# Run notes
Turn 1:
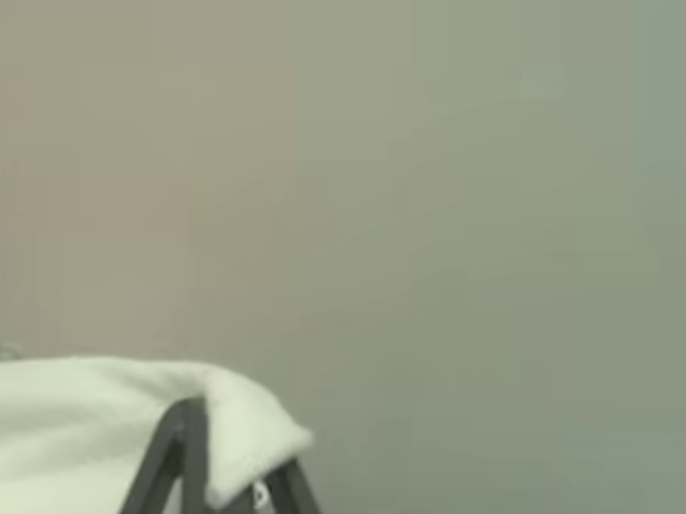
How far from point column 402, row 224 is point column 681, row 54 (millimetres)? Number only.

170

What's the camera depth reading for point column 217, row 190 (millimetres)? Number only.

524

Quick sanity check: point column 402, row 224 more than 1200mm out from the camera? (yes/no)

No

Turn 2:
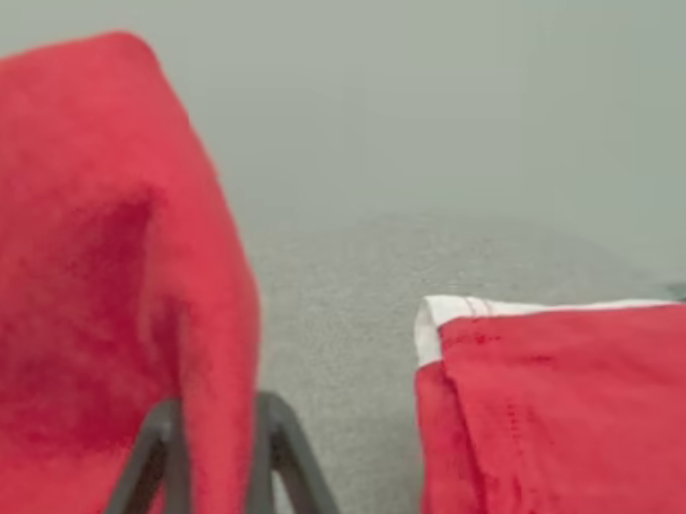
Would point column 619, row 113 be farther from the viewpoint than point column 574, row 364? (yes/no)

Yes

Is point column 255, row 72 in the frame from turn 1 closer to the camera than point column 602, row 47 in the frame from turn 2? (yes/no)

Yes

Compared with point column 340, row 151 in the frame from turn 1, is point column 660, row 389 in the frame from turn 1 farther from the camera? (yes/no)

Yes

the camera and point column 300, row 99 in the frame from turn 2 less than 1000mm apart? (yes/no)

Yes

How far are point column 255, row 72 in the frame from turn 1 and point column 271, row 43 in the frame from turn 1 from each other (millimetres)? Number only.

17

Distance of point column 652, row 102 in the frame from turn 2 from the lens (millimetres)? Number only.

863

